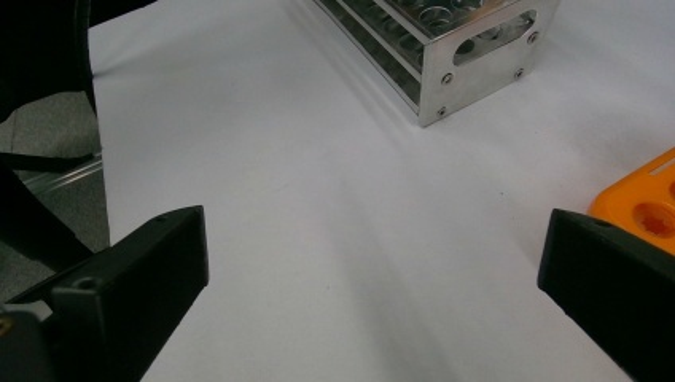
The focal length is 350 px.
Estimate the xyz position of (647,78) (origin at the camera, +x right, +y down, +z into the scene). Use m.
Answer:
(0.225, -0.082, 0.250)

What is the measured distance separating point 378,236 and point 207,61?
0.253 metres

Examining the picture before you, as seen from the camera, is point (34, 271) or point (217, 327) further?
point (34, 271)

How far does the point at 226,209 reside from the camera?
0.824 ft

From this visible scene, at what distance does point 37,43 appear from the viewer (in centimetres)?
105.5

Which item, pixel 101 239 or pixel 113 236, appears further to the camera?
pixel 101 239

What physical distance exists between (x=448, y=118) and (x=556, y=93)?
8.2 cm

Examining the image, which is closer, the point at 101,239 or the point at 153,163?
the point at 153,163

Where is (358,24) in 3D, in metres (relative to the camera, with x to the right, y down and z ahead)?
(0.019, -0.143, 0.298)

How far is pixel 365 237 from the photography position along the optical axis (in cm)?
22.3

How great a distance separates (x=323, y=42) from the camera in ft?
1.081

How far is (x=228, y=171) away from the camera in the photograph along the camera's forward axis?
269 millimetres

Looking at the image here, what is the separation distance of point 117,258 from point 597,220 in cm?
10.5

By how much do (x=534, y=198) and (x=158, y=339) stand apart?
0.720 ft

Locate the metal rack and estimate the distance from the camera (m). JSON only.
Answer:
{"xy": [446, 48], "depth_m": 0.207}

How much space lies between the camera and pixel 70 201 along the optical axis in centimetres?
115.2

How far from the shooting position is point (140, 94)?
333 millimetres

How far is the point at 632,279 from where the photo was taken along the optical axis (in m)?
0.067
